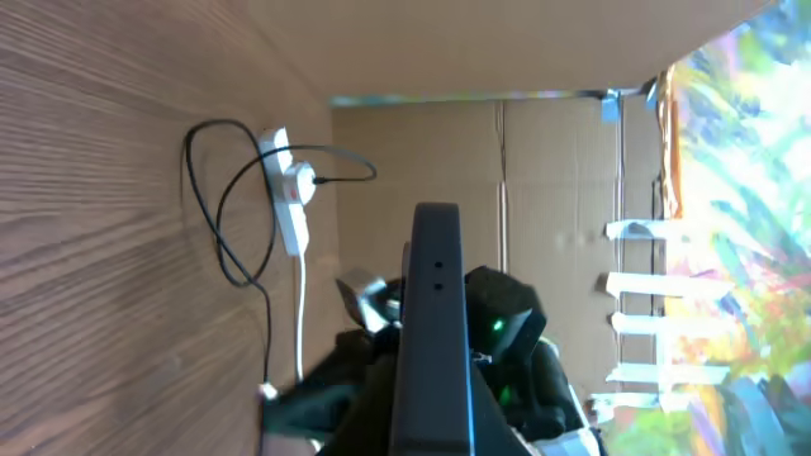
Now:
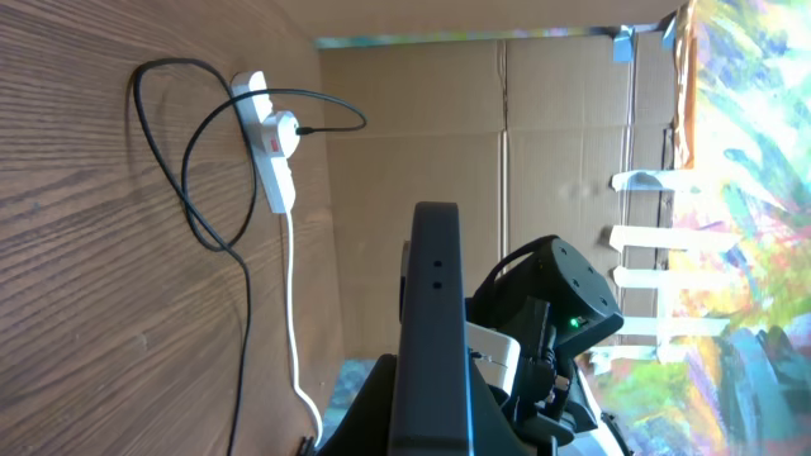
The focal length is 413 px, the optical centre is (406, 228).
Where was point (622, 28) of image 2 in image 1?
[609, 91]
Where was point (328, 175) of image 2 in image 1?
[337, 221]
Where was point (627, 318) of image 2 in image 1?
[627, 364]
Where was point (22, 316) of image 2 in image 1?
[93, 329]
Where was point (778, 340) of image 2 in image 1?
[780, 389]
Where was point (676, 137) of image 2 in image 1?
[664, 189]
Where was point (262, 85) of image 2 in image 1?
[286, 142]
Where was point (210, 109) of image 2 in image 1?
[244, 163]
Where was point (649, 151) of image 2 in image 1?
[639, 202]
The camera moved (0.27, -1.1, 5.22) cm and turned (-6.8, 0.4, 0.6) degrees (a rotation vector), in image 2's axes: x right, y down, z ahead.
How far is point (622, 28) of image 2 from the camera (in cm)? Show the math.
Match in image 1: (609, 91)
Lens distortion: small
Corrected for the turn = (609, 91) rotated by (6.8, -0.4, -0.6) degrees = (613, 32)
Shift in x = 613 − 622 = -9 px, too small to triangulate
Estimated depth ≈ 97.0 cm
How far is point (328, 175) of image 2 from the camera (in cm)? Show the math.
Match in image 1: (337, 221)
Lens distortion: small
Corrected for the turn = (337, 221) rotated by (6.8, -0.4, -0.6) degrees = (333, 172)
Shift in x = 333 − 328 = 5 px, too small to triangulate
Estimated depth ≈ 104.1 cm
